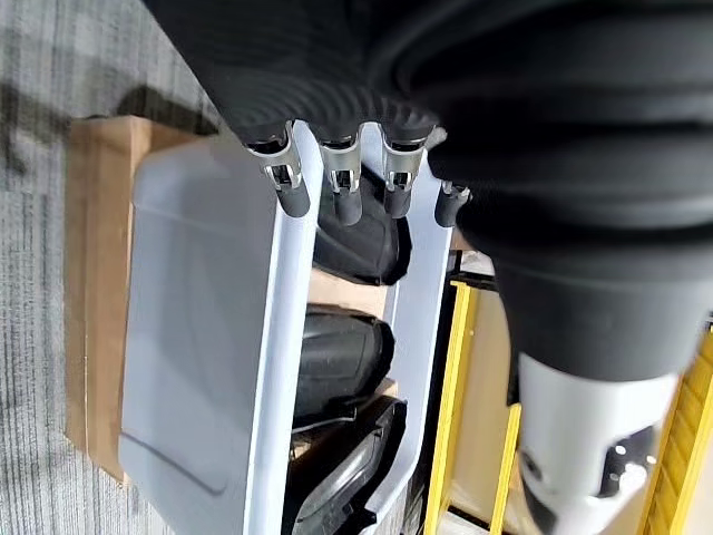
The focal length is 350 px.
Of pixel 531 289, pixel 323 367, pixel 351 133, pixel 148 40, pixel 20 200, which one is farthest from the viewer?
pixel 148 40

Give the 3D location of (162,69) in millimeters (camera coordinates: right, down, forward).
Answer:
(-317, -342, 549)

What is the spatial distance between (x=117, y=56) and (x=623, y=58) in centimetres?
67.7

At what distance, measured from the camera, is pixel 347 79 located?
7.0 centimetres

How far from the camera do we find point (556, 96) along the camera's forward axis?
46 millimetres

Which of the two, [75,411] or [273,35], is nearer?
[273,35]

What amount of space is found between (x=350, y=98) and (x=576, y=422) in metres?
0.080

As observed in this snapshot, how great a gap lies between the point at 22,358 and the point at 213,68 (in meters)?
0.611

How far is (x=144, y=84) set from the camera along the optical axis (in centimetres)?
53.3

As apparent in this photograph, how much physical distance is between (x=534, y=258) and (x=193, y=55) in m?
0.077

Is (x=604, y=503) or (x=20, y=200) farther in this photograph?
(x=20, y=200)

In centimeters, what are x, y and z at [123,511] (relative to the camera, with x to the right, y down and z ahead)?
(-39.9, 37.0, 57.6)

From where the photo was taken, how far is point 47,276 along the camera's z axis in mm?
469

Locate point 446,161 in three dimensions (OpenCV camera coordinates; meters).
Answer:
(0.015, -0.024, 0.065)

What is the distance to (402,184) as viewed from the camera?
0.519 ft

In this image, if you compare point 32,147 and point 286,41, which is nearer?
point 286,41

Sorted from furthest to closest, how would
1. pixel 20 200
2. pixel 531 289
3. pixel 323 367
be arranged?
pixel 20 200 > pixel 323 367 > pixel 531 289

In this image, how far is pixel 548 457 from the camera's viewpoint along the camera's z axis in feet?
0.232

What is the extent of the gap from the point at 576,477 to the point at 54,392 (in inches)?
25.59

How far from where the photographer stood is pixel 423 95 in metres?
0.060

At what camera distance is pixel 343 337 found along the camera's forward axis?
40.8 cm

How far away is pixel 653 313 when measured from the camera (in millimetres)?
52

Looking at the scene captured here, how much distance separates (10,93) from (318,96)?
0.586m
